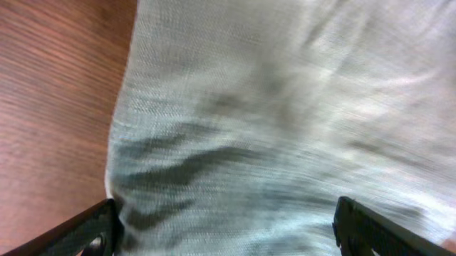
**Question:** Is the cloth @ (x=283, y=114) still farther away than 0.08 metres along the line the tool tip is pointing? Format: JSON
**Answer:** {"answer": false}

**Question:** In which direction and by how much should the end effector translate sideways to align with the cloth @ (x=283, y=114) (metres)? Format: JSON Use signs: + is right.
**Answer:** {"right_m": 0.031}

